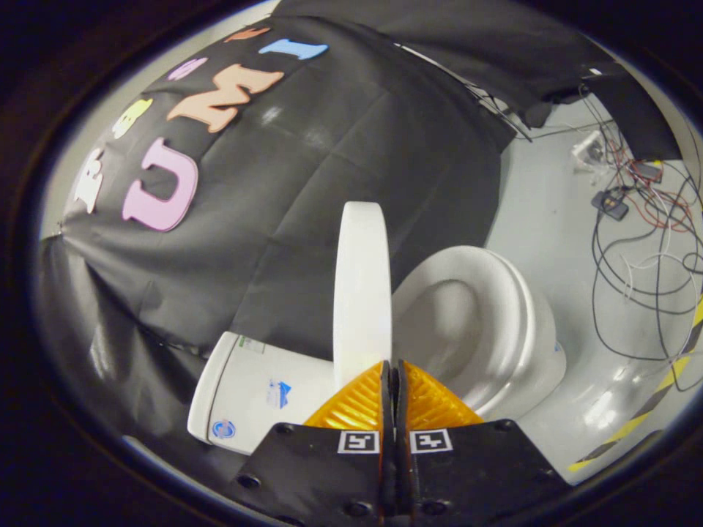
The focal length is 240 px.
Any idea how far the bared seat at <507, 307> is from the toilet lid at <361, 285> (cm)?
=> 15.6 cm
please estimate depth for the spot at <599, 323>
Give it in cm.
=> 30.1 cm
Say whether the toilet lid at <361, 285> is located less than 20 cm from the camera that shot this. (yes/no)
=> yes
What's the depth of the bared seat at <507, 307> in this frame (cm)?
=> 19.7 cm
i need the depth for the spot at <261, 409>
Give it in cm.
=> 33.0 cm
